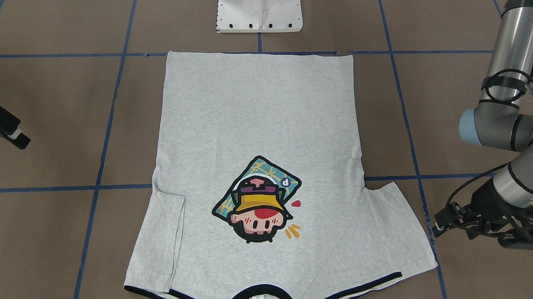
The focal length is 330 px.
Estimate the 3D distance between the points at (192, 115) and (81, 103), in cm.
30.4
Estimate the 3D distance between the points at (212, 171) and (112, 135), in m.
0.29
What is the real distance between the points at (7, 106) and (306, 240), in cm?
85.6
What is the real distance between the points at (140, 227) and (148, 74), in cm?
43.3
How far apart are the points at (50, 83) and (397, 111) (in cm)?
96.7
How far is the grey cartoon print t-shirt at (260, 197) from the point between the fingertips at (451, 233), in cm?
43.8
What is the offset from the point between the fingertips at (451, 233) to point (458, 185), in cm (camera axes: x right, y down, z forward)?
7.4, -9.0, 11.4
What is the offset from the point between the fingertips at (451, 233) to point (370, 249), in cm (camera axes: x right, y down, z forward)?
-16.9, 4.9, 4.0
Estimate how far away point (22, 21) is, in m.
1.01
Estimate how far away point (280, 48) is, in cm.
101.3
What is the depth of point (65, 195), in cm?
80.3
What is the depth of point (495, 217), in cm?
61.7
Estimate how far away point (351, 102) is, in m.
0.94
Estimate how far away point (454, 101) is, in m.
0.96
